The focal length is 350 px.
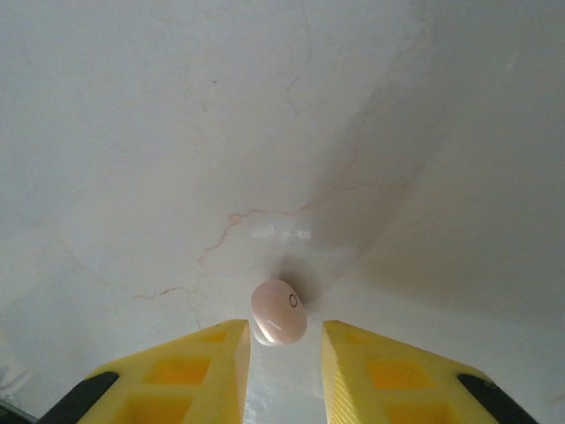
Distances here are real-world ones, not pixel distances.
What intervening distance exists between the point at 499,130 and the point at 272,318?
0.074 m

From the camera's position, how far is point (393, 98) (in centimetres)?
7.5

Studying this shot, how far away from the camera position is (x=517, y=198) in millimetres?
74

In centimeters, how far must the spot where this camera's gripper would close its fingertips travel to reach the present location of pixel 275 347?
4.4

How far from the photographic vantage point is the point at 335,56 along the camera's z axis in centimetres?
7.6

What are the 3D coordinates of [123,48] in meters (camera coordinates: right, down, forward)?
(-0.045, -0.047, 0.099)

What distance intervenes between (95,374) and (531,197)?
9.3 cm

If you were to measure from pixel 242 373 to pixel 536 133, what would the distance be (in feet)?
0.267

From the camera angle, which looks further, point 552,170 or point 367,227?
point 367,227

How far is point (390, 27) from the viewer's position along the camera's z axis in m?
0.069

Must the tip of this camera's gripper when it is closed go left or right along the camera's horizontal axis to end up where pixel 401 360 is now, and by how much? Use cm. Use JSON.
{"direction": "right", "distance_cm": 2.3}

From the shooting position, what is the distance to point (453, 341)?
9.8 centimetres

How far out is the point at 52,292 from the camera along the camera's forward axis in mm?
199

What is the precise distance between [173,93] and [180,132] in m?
0.011

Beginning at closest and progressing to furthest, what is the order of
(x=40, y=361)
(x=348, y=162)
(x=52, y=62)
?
(x=348, y=162) < (x=52, y=62) < (x=40, y=361)

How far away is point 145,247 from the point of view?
0.457ft

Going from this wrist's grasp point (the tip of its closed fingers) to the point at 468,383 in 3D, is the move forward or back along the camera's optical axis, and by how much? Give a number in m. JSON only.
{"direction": "back", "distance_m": 0.034}

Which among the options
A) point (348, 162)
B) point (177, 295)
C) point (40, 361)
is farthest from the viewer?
point (40, 361)

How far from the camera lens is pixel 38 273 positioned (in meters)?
0.195

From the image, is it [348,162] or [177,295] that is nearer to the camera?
[348,162]

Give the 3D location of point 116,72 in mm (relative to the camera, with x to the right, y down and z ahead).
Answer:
(-49, -42, 104)

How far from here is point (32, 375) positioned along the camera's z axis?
301 mm

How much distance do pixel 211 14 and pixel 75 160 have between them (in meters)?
0.084

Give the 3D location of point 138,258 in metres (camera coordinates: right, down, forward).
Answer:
(-0.060, 0.020, 0.145)

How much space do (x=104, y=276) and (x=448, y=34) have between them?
0.166m

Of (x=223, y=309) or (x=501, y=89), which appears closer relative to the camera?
(x=501, y=89)

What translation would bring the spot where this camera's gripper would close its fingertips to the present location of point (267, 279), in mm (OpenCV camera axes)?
(-6, -11, 24)
